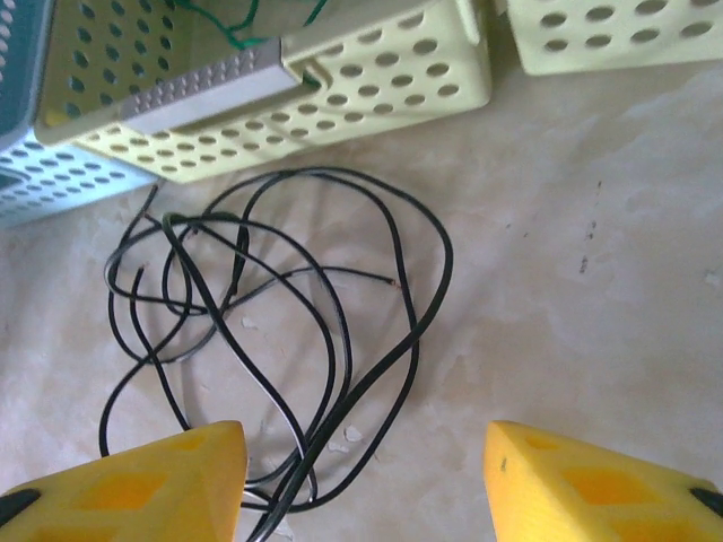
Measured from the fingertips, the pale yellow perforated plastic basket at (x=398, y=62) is 13 centimeters away.
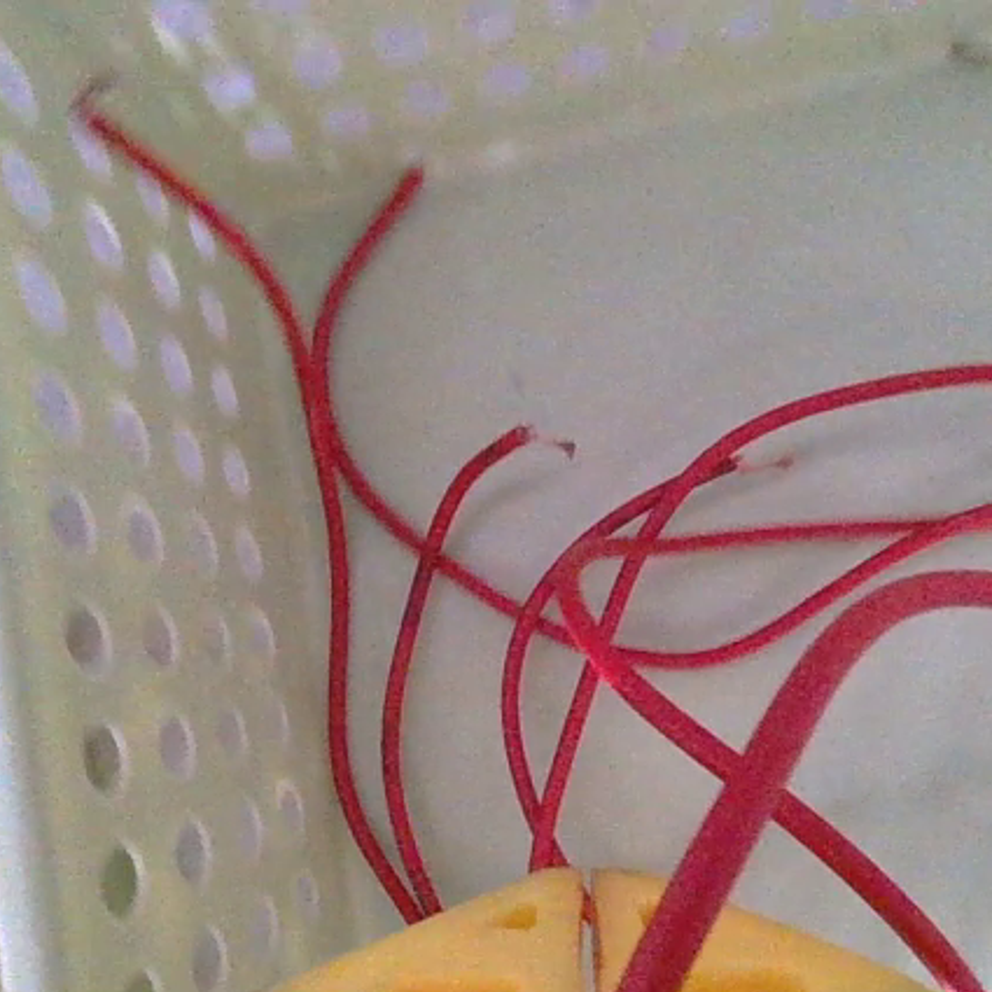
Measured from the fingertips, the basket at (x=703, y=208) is 14 centimeters away.
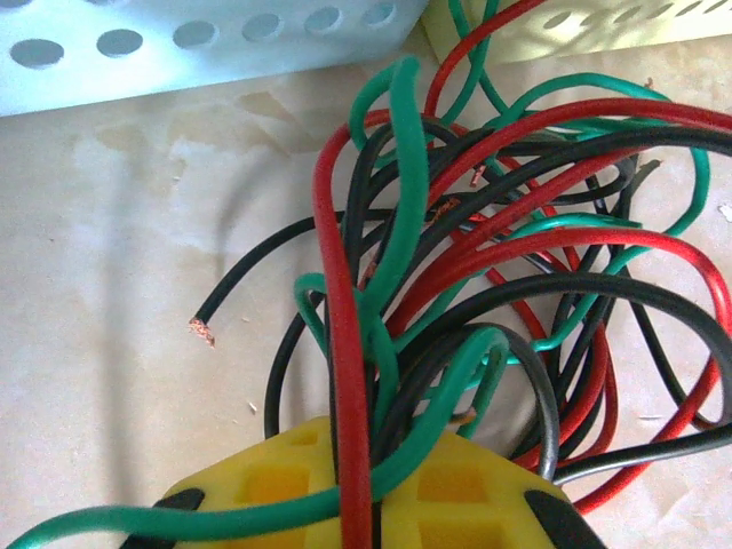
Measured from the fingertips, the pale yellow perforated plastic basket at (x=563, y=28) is 13 centimeters away.
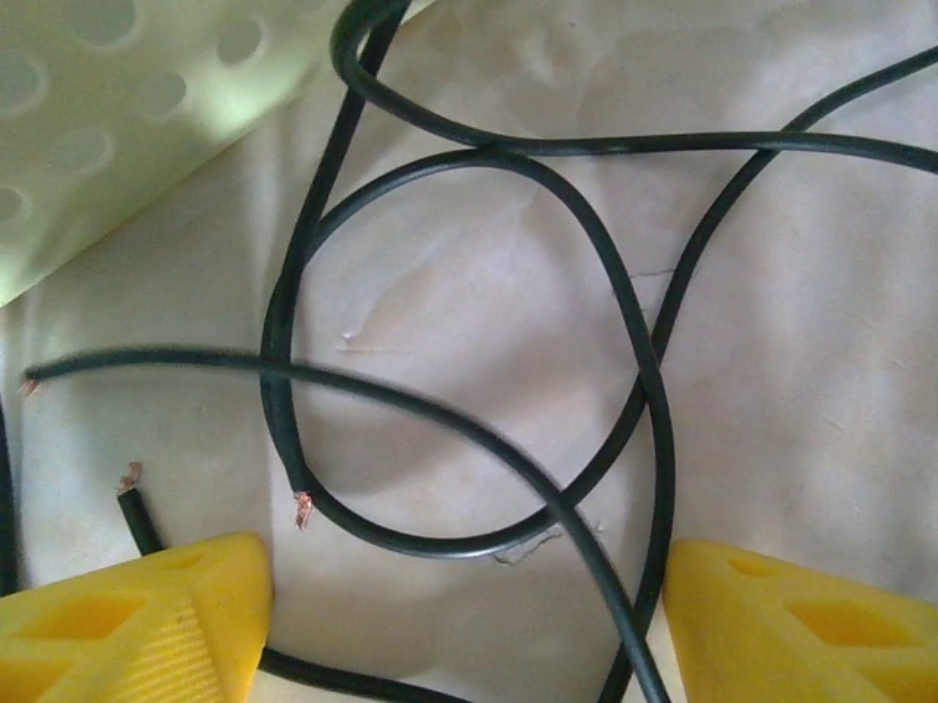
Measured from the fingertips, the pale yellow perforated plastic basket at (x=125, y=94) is 9 centimeters away.
